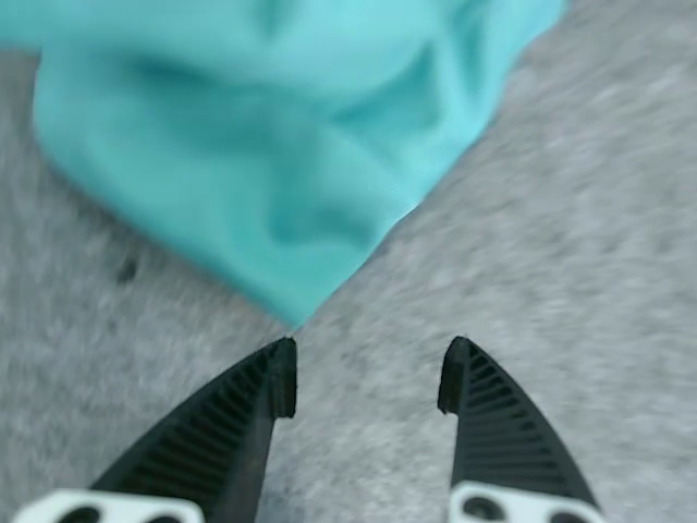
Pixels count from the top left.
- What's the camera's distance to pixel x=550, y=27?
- 169 mm.
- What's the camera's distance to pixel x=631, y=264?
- 171 mm.
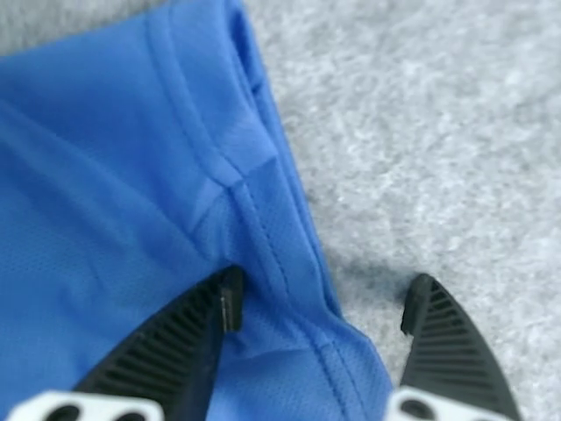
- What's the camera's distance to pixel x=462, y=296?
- 119 mm.
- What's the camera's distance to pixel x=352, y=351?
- 115 mm.
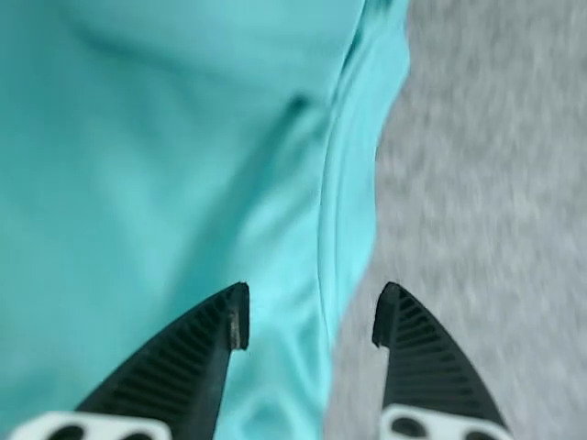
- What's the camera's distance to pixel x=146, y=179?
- 190 mm.
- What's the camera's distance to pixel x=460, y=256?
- 196 mm.
